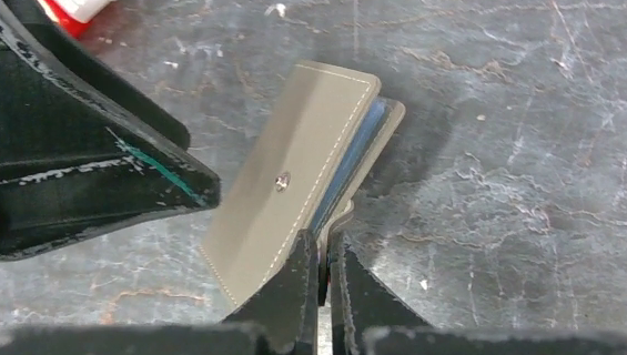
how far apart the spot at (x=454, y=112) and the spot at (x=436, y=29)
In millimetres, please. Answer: 41 mm
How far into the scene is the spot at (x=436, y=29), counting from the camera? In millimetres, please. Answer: 219 mm
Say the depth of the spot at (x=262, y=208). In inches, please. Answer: 7.8 in
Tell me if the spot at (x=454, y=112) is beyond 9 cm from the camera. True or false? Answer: True
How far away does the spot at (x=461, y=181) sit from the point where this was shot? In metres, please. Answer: 0.203 m
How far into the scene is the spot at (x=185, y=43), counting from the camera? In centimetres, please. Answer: 28.2 cm
